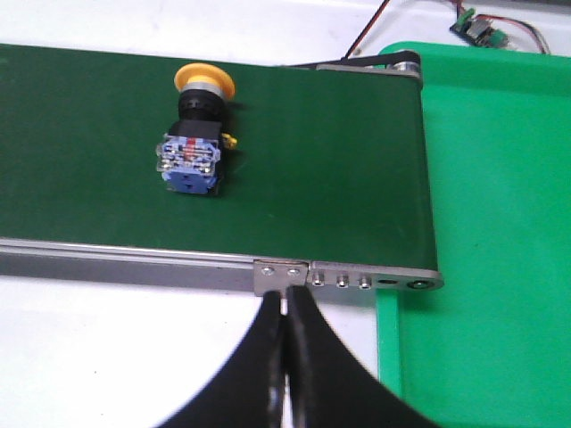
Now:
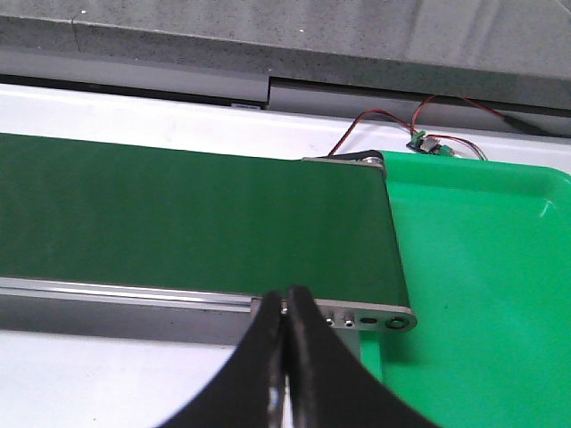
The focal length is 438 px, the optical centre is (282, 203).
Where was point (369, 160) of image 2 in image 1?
[403, 66]
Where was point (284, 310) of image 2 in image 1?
on the gripper
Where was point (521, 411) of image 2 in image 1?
[544, 363]
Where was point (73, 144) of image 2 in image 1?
[35, 51]
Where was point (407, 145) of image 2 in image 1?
[450, 29]
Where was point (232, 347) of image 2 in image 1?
[237, 290]
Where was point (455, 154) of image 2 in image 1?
[510, 42]
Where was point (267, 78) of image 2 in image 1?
out of view
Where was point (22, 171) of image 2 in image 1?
out of view
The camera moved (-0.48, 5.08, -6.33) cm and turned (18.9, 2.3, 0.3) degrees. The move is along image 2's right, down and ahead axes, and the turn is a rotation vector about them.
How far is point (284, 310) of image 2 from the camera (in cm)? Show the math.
Same point in image 1: it moves with the camera, so can't triangulate
Depth by eye ≈ 10.0 cm
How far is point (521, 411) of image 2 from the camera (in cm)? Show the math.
Same point in image 1: (544, 363)
Lens distortion: small
With the camera's turn undone = (544, 363) rotated by (-18.9, -2.3, -0.3) degrees = (572, 548)
Disparity in y = 548 - 411 = 137 px
Pixels from centre = 548 - 203 = 345 px
Depth = (focal length * move down - pixels from centre * move ahead) / disparity = (438 * 5.08 - 345 * (-6.33)) / 137 = (2225.04 - (-2183.85)) / 137 = 4408.89 / 137 = 32.2 cm
